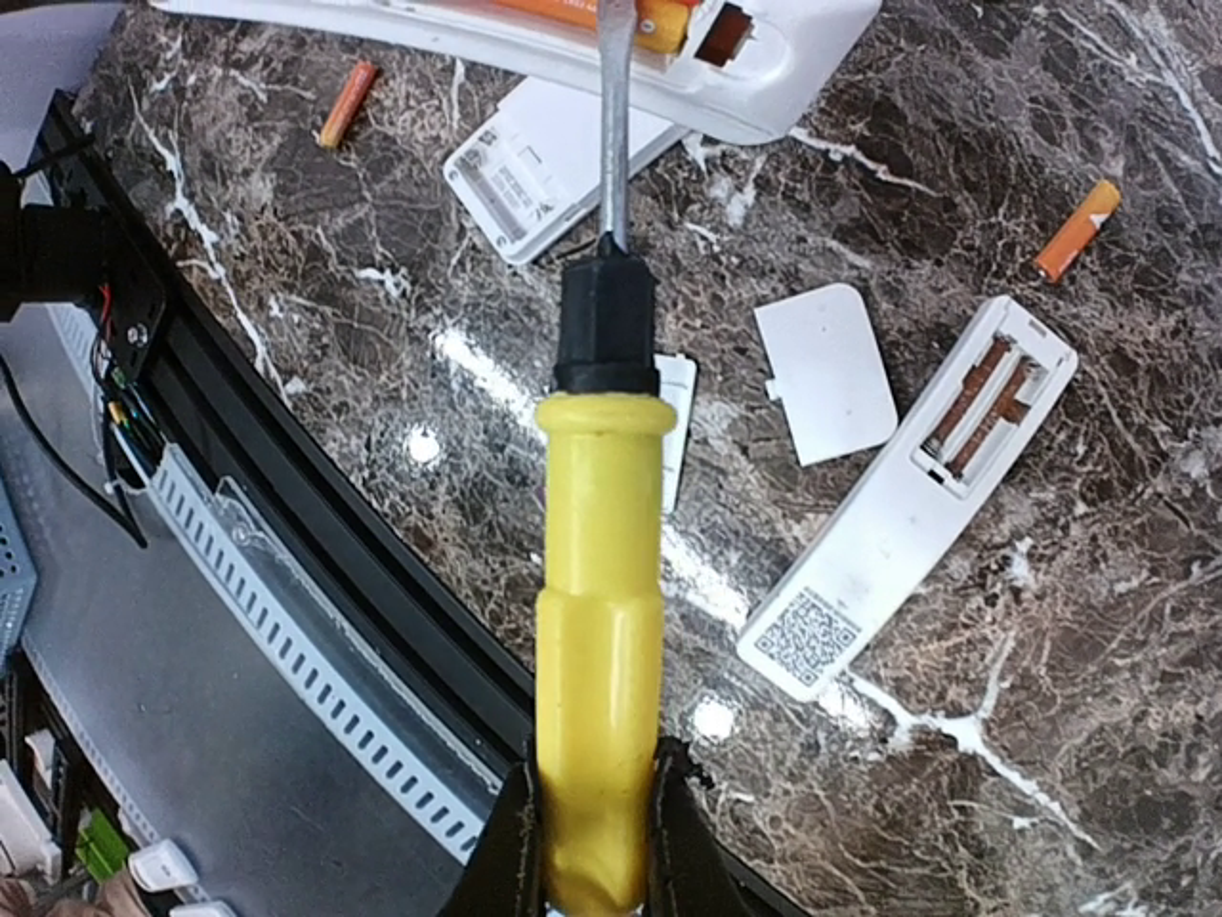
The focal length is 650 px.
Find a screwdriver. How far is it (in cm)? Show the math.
Position in the image: (604, 421)
Opposite edges: (548, 457), (661, 457)
Span in the image = 661 - 548 = 113 px
Physical span ≈ 1.5 cm
Distance = focal length · physical span / span in the image = 650 · 1.5 / 113 = 8.6 cm
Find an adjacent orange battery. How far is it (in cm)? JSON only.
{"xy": [1100, 205], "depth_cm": 16.0}
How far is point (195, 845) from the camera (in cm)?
40.4
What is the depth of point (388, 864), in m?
0.318
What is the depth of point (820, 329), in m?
0.200
